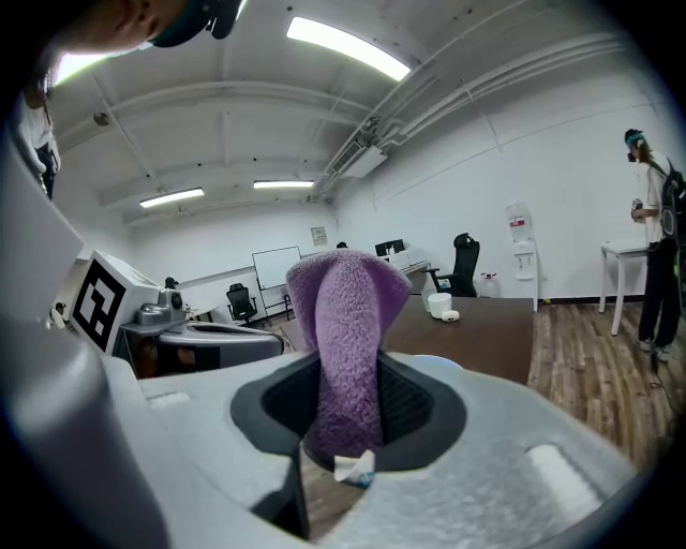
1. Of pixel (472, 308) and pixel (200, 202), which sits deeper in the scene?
pixel (200, 202)
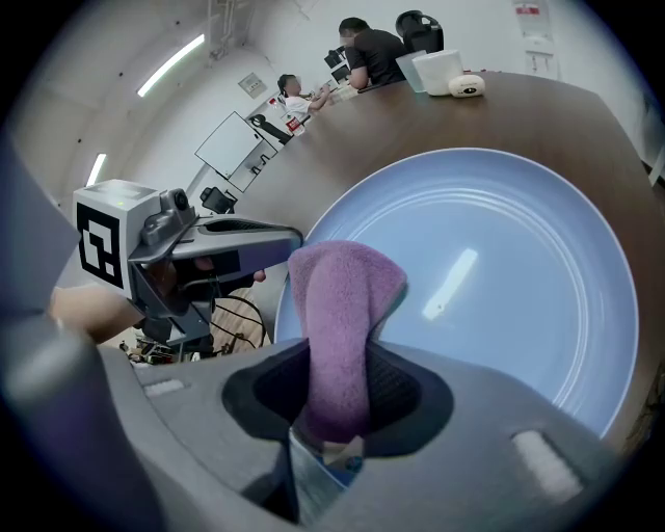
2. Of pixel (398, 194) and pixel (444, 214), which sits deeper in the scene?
pixel (398, 194)
